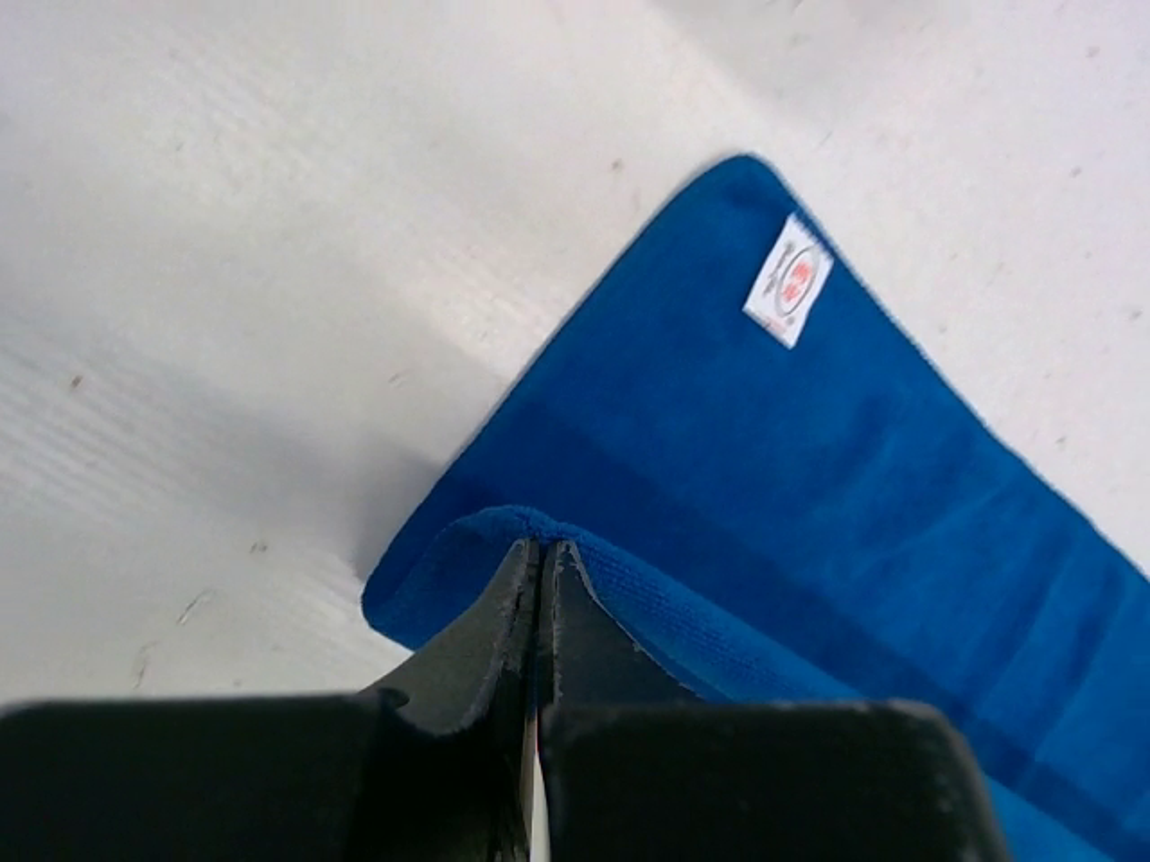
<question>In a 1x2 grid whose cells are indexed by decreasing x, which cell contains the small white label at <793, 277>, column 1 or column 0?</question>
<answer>Column 0</answer>
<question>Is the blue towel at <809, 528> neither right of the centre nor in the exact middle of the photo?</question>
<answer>No</answer>
